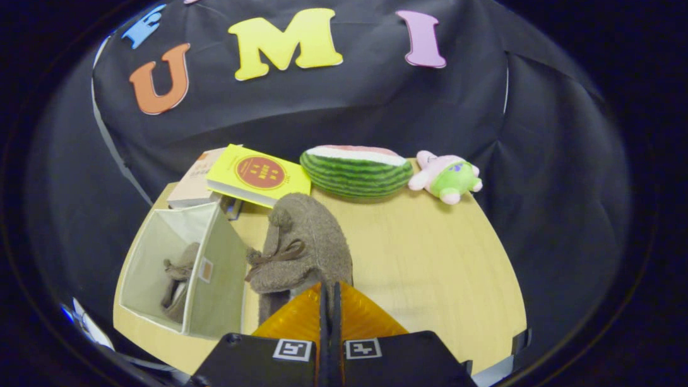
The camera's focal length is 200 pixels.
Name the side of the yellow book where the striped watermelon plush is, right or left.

right

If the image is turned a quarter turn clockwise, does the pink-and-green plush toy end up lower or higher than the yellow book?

lower

